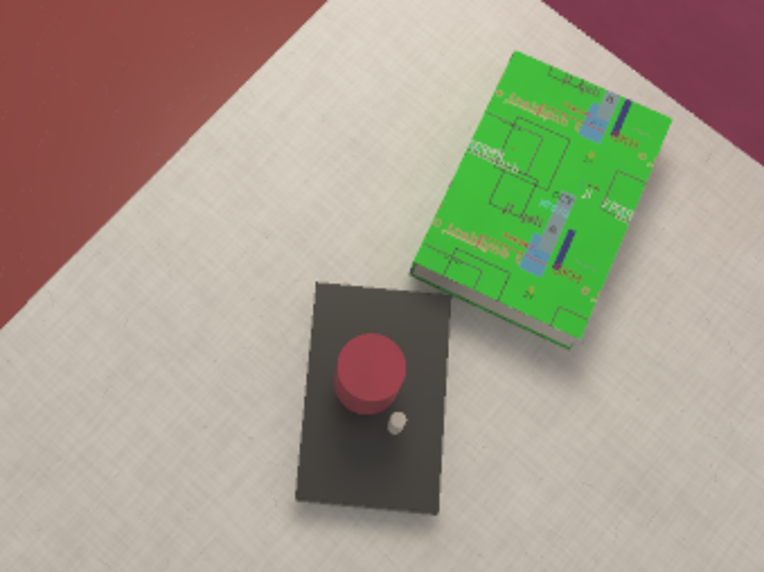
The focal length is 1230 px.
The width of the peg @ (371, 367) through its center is 4.5 cm.
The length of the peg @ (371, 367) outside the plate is 5.0 cm.
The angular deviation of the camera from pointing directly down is 17 degrees.
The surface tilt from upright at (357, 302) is 90 degrees.
